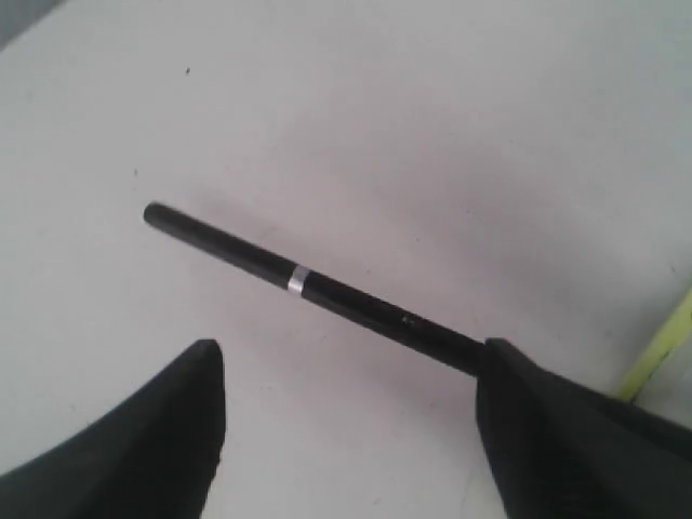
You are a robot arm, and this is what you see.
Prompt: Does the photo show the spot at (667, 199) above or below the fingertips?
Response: Above

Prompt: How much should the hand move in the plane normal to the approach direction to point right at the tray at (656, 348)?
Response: Right 10.6 cm; down 3.0 cm

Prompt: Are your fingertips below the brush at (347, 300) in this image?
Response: Yes

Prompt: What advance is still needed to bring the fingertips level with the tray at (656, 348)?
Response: About 6.0 cm

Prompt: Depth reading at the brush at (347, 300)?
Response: About 17.0 cm

